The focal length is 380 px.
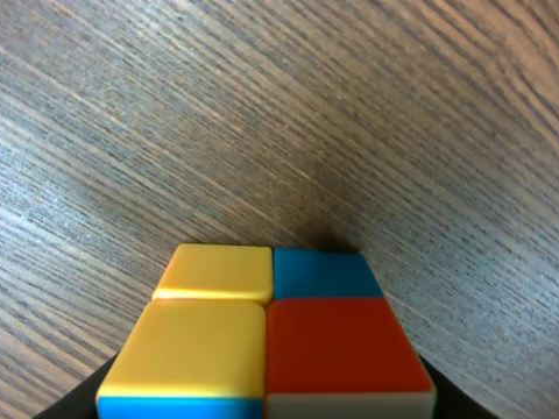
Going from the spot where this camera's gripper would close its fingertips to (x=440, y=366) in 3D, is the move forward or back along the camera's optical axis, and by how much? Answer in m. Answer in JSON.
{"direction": "forward", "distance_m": 0.018}

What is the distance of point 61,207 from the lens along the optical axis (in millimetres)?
95

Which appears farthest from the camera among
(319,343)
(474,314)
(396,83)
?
(474,314)

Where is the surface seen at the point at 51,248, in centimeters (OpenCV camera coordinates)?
(-6.0, 1.0, 9.9)

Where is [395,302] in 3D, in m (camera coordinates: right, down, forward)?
(0.032, 0.026, 0.106)

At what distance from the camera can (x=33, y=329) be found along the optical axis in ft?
0.349

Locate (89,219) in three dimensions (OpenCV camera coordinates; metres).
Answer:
(-0.049, 0.003, 0.096)

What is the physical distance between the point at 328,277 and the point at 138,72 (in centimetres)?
6.4

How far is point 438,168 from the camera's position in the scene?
9.5cm

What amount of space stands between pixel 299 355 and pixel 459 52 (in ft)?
0.245

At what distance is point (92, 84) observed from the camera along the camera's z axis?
3.39 inches

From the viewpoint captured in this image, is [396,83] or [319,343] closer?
[319,343]

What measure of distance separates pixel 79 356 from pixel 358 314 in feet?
0.281

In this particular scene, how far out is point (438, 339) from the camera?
11.0 cm

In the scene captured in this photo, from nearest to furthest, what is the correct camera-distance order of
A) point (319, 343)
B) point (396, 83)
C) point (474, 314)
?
1. point (319, 343)
2. point (396, 83)
3. point (474, 314)

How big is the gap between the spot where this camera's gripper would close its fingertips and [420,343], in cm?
4.8

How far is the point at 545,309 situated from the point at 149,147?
0.117 metres

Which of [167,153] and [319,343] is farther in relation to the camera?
[167,153]

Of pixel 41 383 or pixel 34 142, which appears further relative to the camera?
pixel 41 383

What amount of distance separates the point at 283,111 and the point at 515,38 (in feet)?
0.180

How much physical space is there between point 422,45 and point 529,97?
0.029m

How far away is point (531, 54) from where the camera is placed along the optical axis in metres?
0.087

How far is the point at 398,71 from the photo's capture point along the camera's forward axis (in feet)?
0.287

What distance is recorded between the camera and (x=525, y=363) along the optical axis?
4.49 inches

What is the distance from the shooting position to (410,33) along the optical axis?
85 mm

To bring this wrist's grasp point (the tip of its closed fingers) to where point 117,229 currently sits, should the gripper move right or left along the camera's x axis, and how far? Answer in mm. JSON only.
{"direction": "left", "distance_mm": 39}

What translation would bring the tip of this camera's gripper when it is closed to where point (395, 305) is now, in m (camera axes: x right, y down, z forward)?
(0.035, -0.007, 0.012)
